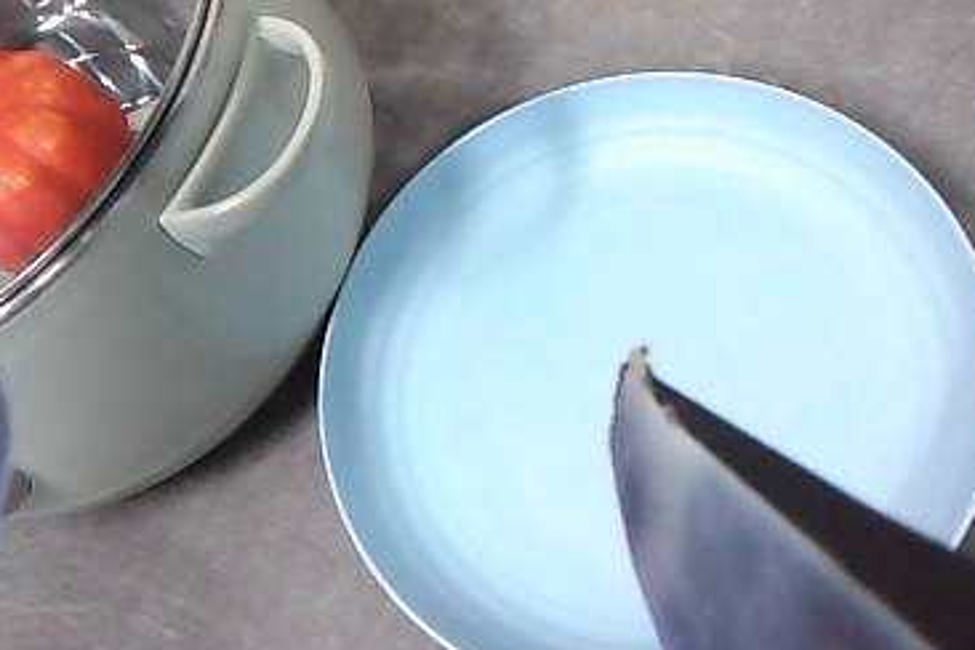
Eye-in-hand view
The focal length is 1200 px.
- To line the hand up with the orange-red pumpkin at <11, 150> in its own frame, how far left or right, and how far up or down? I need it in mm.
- 102 mm left, then 71 mm down
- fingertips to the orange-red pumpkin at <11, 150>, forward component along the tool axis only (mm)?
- ~268 mm
